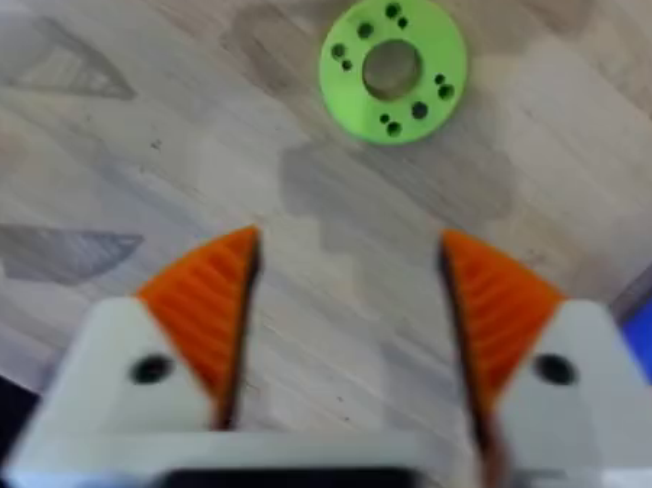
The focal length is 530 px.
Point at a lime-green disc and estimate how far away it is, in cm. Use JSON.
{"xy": [393, 16], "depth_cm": 31.2}
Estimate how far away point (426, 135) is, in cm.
34.9
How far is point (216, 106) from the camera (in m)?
0.344
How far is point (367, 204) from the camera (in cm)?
36.8
